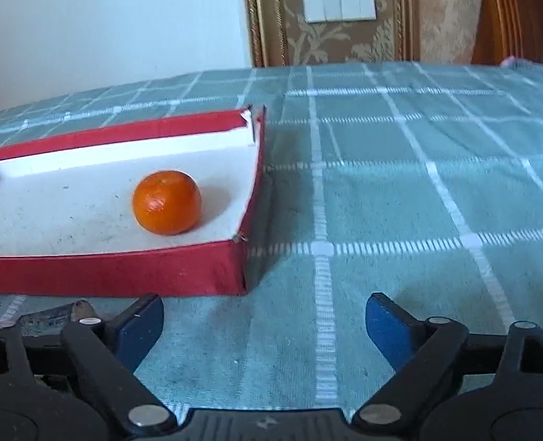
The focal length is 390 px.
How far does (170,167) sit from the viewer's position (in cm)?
32.1

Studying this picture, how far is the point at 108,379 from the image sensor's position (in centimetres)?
6.6

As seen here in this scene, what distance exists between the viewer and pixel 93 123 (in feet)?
1.563

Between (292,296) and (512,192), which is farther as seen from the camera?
(512,192)

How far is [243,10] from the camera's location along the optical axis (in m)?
0.815

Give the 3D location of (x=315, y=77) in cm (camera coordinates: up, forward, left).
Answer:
(20.9, 54.6, -6.4)

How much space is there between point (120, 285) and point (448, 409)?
6.80 inches

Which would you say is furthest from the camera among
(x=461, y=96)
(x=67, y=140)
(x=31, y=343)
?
(x=461, y=96)

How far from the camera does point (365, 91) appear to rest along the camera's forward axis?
18.29 inches

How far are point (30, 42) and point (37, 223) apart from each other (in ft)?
2.512

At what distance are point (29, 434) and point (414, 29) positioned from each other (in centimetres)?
104.1

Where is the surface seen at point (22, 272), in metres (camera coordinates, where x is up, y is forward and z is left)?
(-0.030, 0.187, 0.139)

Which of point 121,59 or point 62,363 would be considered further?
point 121,59

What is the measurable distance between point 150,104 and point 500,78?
1.725 ft

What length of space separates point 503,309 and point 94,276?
20.7 centimetres

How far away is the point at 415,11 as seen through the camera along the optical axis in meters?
0.844

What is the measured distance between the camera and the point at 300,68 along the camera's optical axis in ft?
1.958

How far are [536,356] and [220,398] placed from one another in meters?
0.117

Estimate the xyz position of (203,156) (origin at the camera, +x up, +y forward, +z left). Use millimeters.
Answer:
(55, 333, 59)

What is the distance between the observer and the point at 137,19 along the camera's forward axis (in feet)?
2.603

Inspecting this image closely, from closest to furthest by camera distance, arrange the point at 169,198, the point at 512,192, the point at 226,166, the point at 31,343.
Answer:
the point at 31,343
the point at 169,198
the point at 512,192
the point at 226,166

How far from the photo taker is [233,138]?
33.8cm
